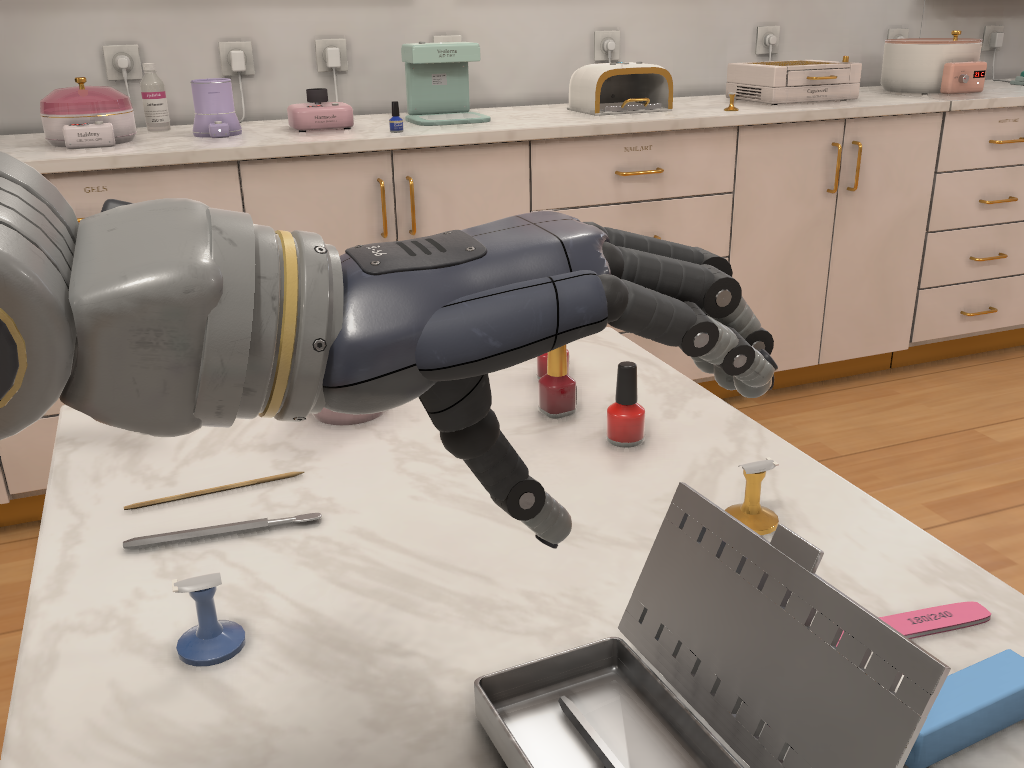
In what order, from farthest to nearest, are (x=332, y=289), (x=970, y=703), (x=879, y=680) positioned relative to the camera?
(x=970, y=703), (x=879, y=680), (x=332, y=289)

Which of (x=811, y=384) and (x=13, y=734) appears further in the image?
(x=811, y=384)

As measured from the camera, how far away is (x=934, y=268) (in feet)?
9.61

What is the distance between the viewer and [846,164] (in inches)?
105.36

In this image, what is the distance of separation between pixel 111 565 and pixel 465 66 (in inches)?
81.89

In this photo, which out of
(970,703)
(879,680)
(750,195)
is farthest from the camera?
(750,195)

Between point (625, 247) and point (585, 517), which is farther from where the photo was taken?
point (585, 517)

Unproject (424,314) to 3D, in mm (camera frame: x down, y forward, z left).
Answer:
(-21, 280, 26)

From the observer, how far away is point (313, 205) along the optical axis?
218.0cm

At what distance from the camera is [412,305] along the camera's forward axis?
28.0 centimetres

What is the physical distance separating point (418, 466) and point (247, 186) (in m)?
1.52

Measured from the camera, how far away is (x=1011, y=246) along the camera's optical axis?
3015 millimetres

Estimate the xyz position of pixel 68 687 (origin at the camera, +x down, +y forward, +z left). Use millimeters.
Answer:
(172, 531, 251)

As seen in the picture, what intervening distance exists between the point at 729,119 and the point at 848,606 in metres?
2.25

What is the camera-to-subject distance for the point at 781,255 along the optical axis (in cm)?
270.4

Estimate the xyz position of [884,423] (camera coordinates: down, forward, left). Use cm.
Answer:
(11.4, 270.6, -107.4)

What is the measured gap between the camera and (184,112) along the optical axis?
2472mm

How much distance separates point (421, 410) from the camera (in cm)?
88.9

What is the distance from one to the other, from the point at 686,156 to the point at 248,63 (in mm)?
1183

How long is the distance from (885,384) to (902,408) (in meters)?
0.19

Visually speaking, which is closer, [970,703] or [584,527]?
[970,703]

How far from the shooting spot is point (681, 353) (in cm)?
269.7

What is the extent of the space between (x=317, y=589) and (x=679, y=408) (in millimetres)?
405
